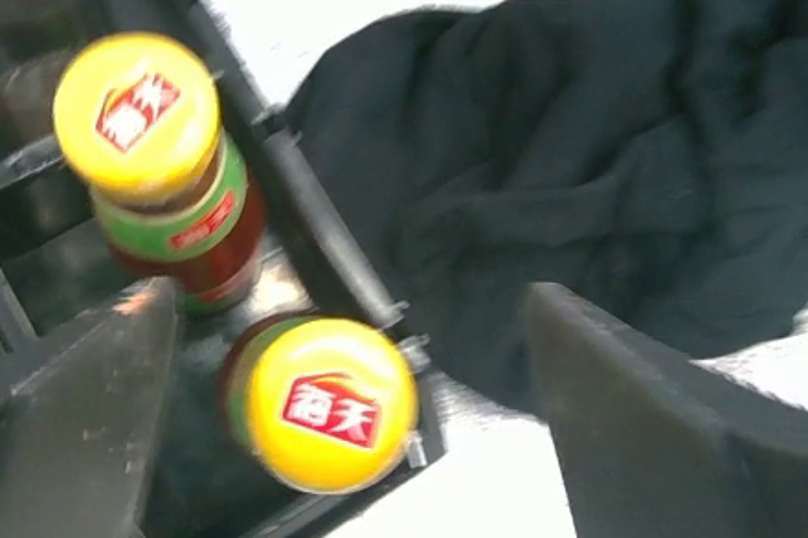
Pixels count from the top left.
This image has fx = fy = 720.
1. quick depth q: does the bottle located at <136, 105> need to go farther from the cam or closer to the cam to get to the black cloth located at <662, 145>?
farther
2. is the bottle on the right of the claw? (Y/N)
N
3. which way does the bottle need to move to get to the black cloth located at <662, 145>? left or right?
right
